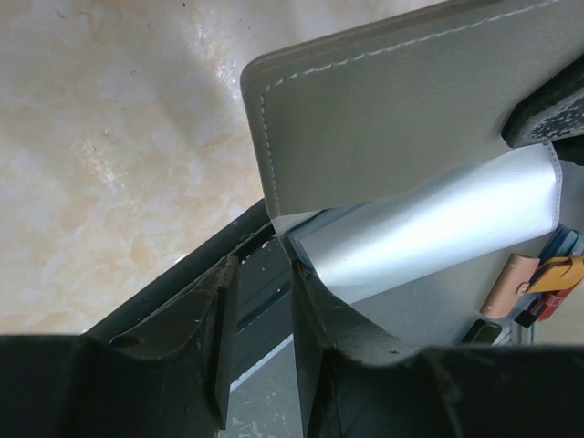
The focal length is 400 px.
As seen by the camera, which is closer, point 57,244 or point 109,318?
point 57,244

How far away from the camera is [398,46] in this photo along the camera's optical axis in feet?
0.23

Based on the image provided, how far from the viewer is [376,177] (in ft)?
0.35

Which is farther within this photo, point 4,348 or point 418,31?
point 418,31

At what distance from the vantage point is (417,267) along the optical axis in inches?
5.71

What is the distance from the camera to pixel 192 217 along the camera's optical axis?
0.972ft

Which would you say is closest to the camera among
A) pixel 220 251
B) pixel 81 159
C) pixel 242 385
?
pixel 81 159

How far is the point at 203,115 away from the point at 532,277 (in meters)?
0.62

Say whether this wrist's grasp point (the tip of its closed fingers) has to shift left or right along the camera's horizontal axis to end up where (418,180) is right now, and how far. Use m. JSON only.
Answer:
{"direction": "right", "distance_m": 0.048}

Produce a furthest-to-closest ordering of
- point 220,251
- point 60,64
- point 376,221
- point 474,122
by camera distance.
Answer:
point 220,251 > point 60,64 > point 376,221 > point 474,122

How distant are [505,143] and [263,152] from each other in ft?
0.23

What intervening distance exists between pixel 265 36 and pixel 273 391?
35.8 centimetres

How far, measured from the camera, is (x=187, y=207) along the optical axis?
0.29 m

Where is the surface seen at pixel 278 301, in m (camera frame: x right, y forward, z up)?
(-0.014, 0.380, -0.080)

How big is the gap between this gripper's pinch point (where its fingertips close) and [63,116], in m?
0.16

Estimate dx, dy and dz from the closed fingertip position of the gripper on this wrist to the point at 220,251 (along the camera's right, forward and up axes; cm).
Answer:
(-4.9, 17.7, -0.8)

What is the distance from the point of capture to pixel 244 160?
0.30 meters

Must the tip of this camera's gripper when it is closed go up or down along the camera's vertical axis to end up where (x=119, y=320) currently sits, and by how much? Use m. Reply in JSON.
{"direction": "down", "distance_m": 0.060}

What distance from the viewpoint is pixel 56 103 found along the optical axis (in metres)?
0.21

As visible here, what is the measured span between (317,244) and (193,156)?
0.17 metres

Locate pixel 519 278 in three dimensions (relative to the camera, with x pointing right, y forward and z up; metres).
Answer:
(0.350, 0.633, -0.093)

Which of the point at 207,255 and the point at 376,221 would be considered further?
the point at 207,255

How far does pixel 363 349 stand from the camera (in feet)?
0.23

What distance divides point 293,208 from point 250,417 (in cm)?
39.6

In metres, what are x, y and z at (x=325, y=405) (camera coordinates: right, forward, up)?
(0.006, 0.071, -0.034)

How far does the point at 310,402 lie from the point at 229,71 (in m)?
0.23

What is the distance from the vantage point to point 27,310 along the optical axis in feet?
0.83
